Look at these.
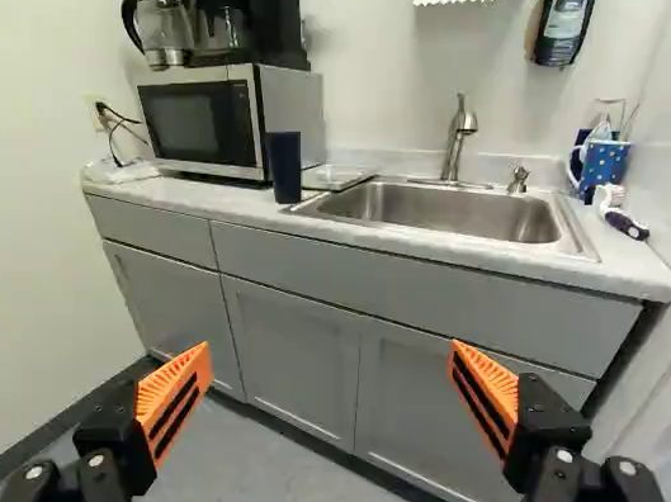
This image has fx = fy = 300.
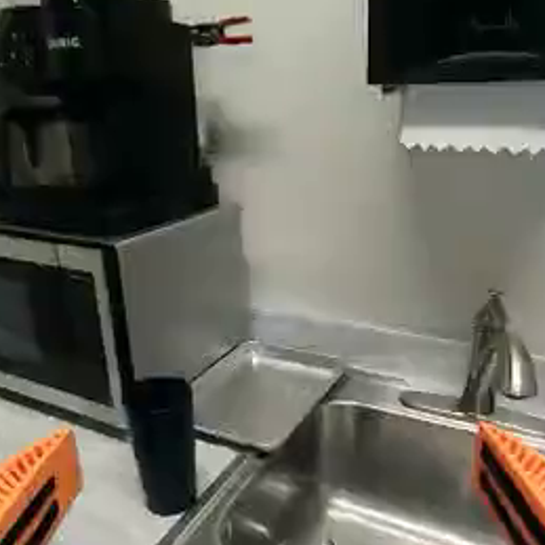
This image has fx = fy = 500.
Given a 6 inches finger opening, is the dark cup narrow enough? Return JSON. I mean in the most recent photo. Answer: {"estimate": true}
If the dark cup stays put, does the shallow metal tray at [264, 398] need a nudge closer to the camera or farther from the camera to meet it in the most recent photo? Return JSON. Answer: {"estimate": "closer"}
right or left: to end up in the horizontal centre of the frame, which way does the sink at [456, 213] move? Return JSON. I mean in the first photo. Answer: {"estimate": "left"}
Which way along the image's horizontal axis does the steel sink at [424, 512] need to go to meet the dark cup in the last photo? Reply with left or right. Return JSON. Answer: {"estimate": "left"}
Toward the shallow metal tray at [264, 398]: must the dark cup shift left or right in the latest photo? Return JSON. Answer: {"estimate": "right"}
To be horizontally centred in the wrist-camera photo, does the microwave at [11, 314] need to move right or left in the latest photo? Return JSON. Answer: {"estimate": "right"}
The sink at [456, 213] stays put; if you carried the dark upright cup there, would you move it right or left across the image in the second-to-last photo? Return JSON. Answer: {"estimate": "right"}
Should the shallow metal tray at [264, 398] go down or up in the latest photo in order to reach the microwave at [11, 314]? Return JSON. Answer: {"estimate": "up"}
